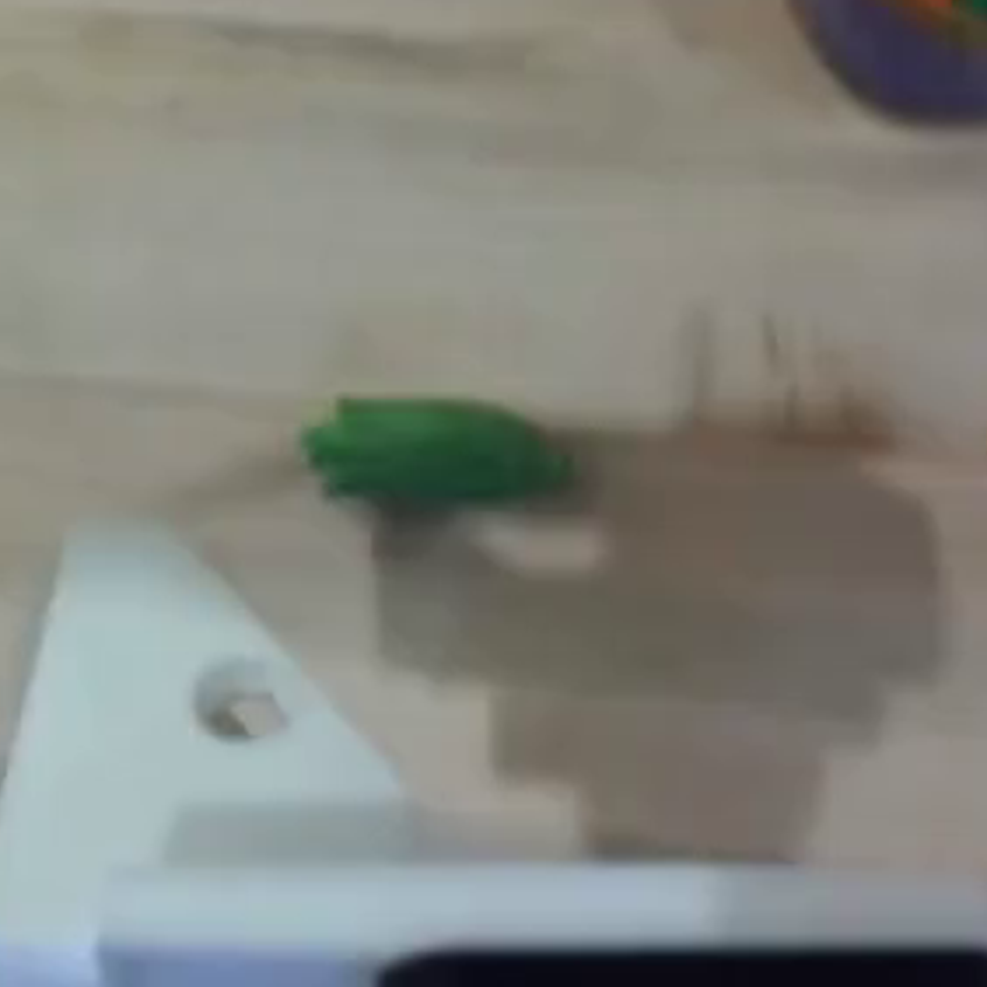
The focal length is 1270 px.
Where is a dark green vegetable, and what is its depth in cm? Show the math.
Position in the image: (421, 449)
Endpoints: (302, 456), (572, 456)
Size in the image = 572 - 302 = 270 px
True size ~ 9.9 cm
Depth = focal length * true size / size in the image = 1270 * 9.9 / 270 = 46.6 cm
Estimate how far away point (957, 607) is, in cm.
44.4
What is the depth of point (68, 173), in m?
0.519
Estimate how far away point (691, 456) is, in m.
0.465
